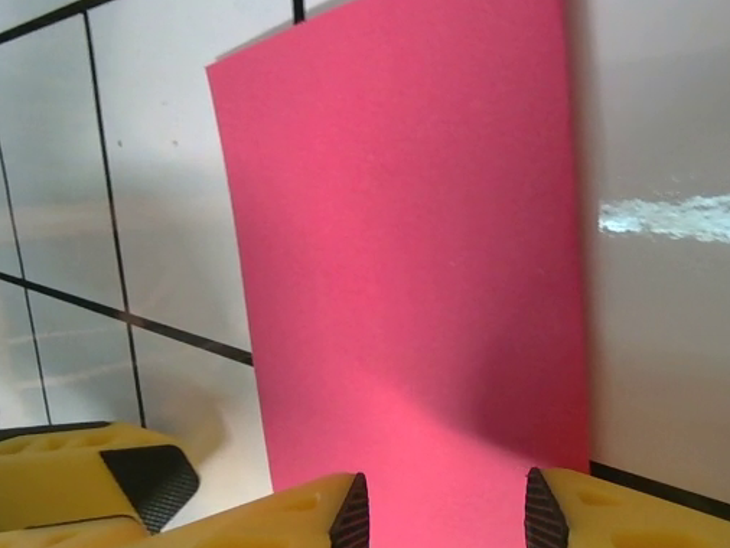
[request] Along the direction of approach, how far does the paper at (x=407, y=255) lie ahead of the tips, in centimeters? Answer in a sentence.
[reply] In the gripper's forward direction, the gap from the tips to the paper at (x=407, y=255) measures 3.5 centimeters.
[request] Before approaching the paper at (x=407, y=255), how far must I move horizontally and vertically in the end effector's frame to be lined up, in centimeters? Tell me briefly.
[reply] The gripper should go 0.8 centimeters left and 2.8 centimeters up.
